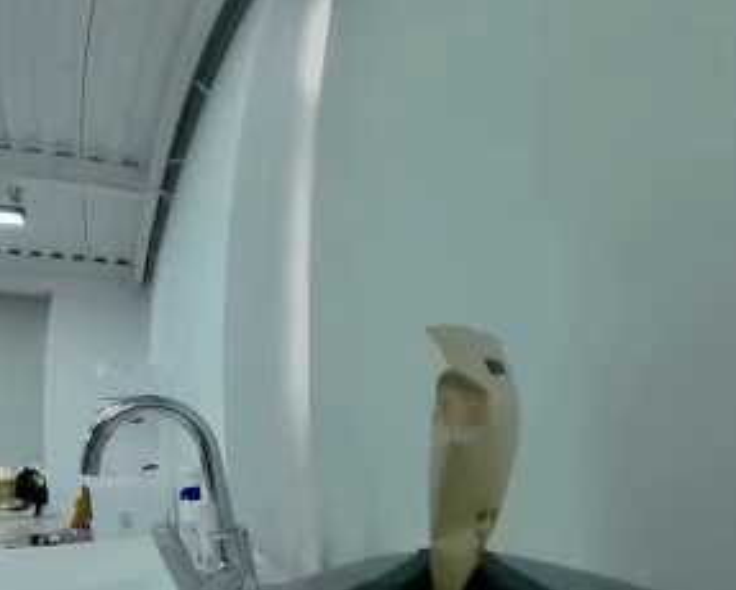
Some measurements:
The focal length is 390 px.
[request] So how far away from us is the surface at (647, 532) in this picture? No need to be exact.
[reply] About 8 in.
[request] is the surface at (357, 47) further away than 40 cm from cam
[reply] Yes.
